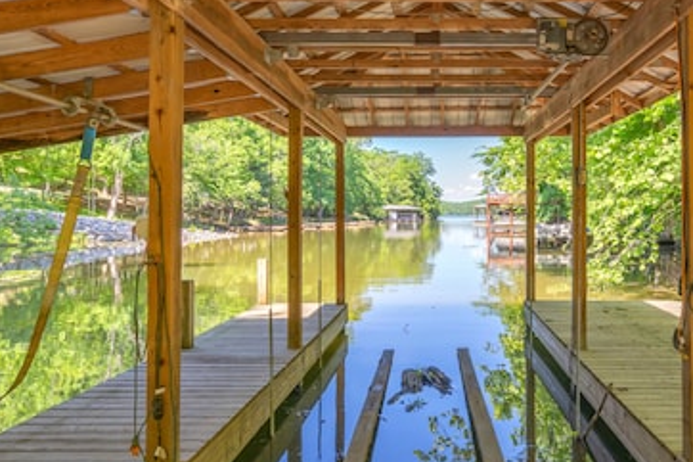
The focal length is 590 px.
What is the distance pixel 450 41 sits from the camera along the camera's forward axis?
15.7 ft

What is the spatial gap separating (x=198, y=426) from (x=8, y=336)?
594cm

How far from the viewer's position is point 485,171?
18193mm

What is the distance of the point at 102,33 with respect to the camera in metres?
4.18

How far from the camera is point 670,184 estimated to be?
8246mm

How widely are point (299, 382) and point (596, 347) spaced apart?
3.01 meters

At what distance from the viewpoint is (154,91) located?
3.09m

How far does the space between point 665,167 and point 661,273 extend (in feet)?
15.0

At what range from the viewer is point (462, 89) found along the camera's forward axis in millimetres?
6538

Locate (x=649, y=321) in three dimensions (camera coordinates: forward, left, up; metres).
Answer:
(6.84, -3.77, -1.13)

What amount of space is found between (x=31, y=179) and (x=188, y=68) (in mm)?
13364

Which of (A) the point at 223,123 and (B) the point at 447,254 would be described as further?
(A) the point at 223,123

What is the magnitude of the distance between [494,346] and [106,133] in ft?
17.3

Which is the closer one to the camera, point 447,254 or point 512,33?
point 512,33

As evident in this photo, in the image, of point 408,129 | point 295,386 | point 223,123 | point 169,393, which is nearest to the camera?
point 169,393

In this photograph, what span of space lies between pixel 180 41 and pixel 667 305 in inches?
292

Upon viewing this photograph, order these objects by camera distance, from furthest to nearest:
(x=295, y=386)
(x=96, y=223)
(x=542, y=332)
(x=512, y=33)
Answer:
(x=96, y=223) > (x=542, y=332) > (x=295, y=386) > (x=512, y=33)

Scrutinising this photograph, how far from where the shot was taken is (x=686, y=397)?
284 cm

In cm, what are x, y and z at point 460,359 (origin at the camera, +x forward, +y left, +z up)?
(672, -134, -148)

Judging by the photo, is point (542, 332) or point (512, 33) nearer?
point (512, 33)

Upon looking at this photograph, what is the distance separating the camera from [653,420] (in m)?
3.54

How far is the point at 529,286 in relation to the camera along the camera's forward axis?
8684mm

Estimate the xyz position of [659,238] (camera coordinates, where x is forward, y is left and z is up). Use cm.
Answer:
(1027, -588, -15)
